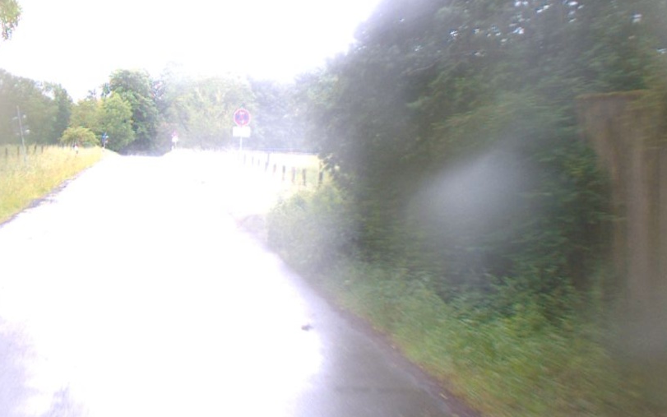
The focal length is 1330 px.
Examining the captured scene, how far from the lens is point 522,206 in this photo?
38.6ft

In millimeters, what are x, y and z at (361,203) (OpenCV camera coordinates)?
(343, -66, 16873)

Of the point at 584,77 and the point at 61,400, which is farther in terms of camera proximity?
the point at 584,77

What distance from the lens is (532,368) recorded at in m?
8.90

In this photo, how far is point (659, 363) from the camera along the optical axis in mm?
9228

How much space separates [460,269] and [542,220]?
100 cm

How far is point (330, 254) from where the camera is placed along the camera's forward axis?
620 inches

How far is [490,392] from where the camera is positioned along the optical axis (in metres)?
8.51

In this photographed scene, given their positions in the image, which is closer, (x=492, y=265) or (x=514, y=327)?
(x=514, y=327)

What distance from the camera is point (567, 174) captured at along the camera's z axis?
1141 centimetres

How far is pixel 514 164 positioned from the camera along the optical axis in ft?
38.9

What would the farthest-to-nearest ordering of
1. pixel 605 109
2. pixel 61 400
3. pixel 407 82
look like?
pixel 407 82, pixel 605 109, pixel 61 400

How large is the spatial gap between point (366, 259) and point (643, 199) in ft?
17.2

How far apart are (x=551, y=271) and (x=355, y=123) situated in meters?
3.29

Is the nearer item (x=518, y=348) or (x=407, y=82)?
(x=518, y=348)

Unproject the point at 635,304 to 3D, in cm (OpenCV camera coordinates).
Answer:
(242, 73, 1117)

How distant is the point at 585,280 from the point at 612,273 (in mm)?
238

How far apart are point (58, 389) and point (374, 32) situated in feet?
22.0

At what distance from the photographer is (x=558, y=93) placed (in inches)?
505

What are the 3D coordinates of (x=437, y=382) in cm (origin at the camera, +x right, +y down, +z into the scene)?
(69, 111, 918)

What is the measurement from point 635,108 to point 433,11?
3035 mm

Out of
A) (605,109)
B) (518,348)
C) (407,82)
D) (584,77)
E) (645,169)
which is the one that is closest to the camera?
(518,348)

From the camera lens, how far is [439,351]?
9.84m
